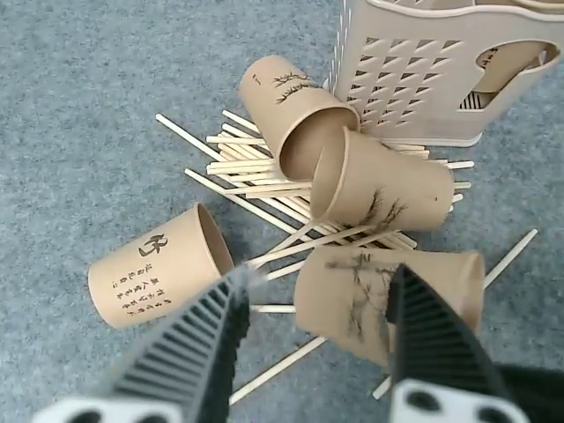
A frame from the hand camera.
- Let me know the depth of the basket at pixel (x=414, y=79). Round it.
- about 28 cm
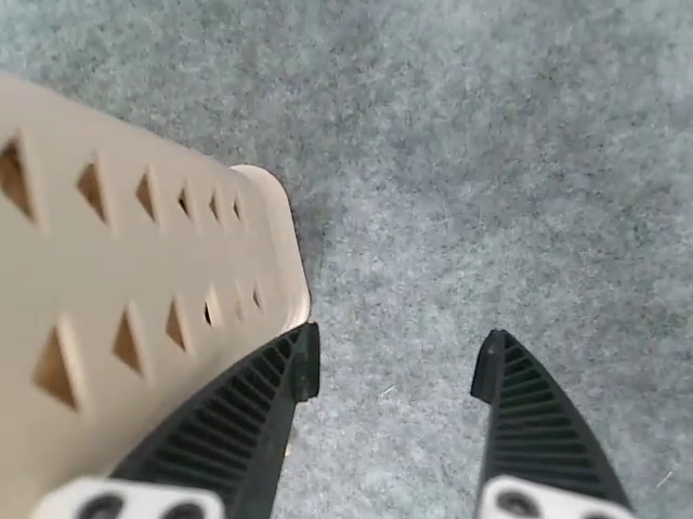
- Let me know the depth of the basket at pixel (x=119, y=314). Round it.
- about 8 cm
